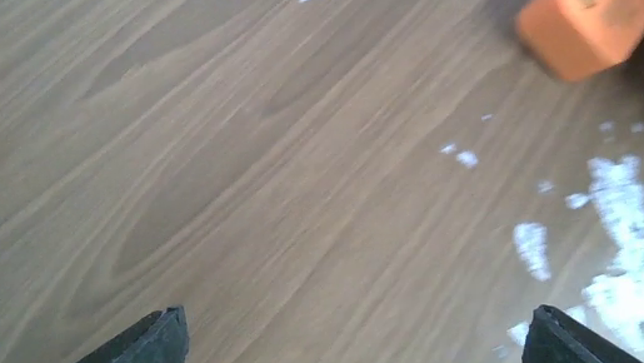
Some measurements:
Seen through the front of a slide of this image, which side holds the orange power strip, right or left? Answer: right
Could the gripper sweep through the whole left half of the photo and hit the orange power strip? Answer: no
